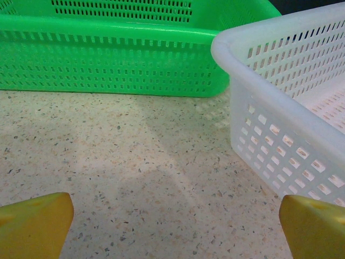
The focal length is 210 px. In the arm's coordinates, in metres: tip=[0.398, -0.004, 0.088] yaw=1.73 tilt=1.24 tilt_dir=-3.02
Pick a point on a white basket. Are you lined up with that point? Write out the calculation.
White basket: at (269, 135)
Spot straight below the gripper: (164, 252)
Error right in the picture: about 0.065 m
Error up in the picture: about 0.057 m
Picture right, in the arm's axes = (cos(yaw), sin(yaw)) = (cos(1.73), sin(1.73)) = (-0.159, 0.987)
Picture up, in the arm's axes = (-sin(yaw), cos(yaw)) = (-0.987, -0.159)
Move = error right * picture right + error up * picture up = 0.065 * (-0.159, 0.987) + 0.057 * (-0.987, -0.159) = (-0.067, 0.055) m
Goal = tip + move = (0.398, -0.004) + (-0.067, 0.055) = (0.331, 0.051) m
Length of the move = sqrt((-0.067)^2 + 0.055^2) = 0.087 m
Lined up (within 0.02 m)? 0.087 >= 0.02, so no
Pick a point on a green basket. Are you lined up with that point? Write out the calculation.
Green basket: at (108, 60)
Spot straight below the gripper: (164, 252)
Error right in the picture: about -0.063 m
Error up in the picture: about 0.143 m
Picture right, in the arm's axes = (cos(yaw), sin(yaw)) = (cos(1.73), sin(1.73)) = (-0.159, 0.987)
Picture up, in the arm's axes = (-sin(yaw), cos(yaw)) = (-0.987, -0.159)
Move = error right * picture right + error up * picture up = -0.063 * (-0.159, 0.987) + 0.143 * (-0.987, -0.159) = (-0.131, -0.085) m
Goal = tip + move = (0.398, -0.004) + (-0.131, -0.085) = (0.267, -0.089) m
Length of the move = sqrt((-0.131)^2 + (-0.085)^2) = 0.156 m
Lined up (within 0.02 m)? 0.156 >= 0.02, so no
